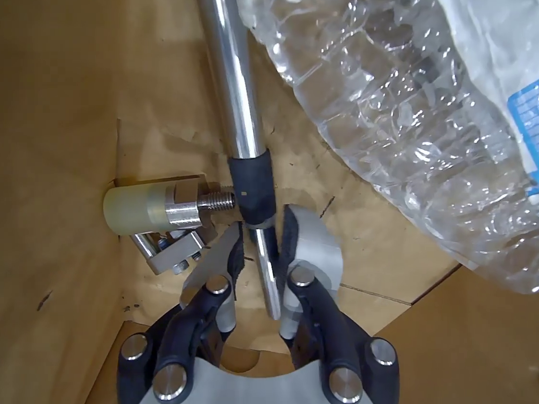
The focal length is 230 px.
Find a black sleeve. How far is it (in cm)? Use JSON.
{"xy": [253, 184], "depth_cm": 10.8}
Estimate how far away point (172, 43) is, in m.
0.087
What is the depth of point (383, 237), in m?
0.143
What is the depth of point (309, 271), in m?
0.091
